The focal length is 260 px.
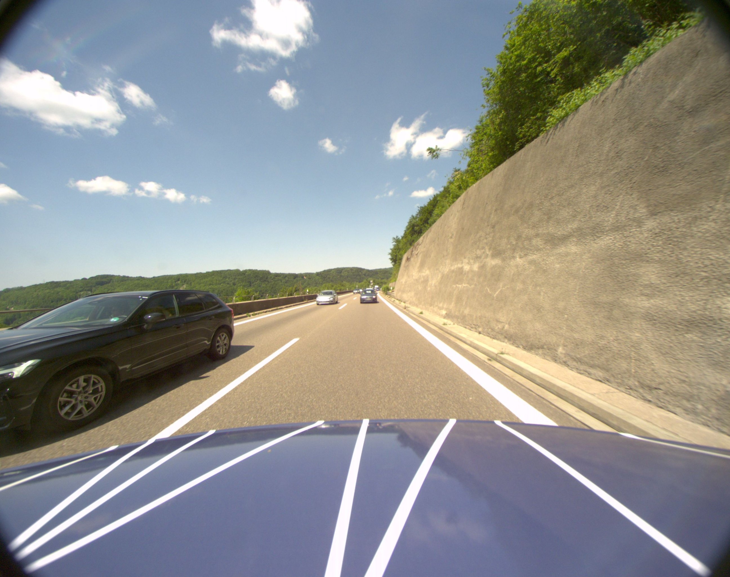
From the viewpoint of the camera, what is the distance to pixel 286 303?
24073 mm

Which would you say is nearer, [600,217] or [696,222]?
[696,222]

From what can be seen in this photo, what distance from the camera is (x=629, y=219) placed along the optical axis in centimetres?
358

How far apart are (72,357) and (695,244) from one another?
7.23 m

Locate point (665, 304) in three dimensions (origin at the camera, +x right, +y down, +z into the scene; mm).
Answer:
(3431, 144, 2936)

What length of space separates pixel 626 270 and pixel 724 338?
1348mm

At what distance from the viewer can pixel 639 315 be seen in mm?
3170

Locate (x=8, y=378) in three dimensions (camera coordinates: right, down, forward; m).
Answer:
(-3.60, 0.88, 2.58)

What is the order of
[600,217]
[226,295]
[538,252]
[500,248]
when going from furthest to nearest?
1. [226,295]
2. [500,248]
3. [538,252]
4. [600,217]

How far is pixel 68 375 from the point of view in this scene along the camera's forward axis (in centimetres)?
289

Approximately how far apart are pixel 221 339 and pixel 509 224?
25.8ft

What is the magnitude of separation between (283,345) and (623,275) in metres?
7.60

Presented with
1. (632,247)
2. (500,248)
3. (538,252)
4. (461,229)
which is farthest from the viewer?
(461,229)

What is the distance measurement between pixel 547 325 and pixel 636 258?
66.9 inches

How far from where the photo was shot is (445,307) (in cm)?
1071

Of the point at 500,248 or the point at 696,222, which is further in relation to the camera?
the point at 500,248

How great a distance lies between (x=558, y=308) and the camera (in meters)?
4.55

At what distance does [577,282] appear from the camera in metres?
4.26

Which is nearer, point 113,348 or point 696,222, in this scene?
point 696,222

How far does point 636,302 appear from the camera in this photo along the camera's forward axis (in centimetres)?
326

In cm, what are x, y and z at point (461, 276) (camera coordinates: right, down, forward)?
(362, -56, 973)

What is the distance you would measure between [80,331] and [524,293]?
28.0ft

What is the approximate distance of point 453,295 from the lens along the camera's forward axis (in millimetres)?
10159
